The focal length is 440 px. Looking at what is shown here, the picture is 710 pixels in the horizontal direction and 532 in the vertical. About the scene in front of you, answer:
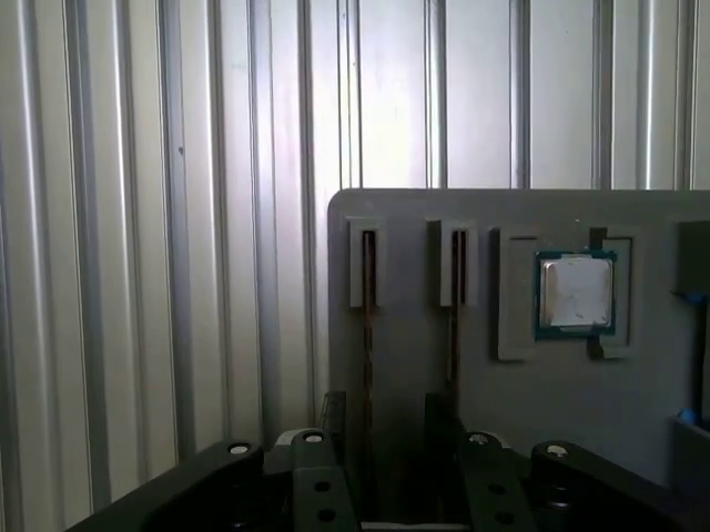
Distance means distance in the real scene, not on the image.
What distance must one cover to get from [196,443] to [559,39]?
253mm

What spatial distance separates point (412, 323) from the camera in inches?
7.72

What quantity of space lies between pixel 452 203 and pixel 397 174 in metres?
0.03

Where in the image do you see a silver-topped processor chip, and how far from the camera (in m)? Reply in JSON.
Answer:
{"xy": [575, 293], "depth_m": 0.187}

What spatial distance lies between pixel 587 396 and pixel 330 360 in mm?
121

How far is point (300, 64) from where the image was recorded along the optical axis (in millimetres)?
197

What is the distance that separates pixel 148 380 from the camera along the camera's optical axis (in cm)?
20.2

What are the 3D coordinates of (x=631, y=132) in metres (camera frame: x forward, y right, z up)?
(0.204, 0.130, 0.065)

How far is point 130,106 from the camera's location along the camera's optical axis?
0.641ft

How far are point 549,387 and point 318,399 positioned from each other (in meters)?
0.11

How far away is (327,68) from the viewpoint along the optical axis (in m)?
0.20

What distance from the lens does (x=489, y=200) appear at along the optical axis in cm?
19.5

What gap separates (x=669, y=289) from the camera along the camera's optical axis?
200mm

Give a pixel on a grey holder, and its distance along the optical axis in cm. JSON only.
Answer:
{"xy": [422, 366], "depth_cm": 19.8}

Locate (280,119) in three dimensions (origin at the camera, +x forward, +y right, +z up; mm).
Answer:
(198, -34, 69)

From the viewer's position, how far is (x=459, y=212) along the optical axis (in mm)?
194
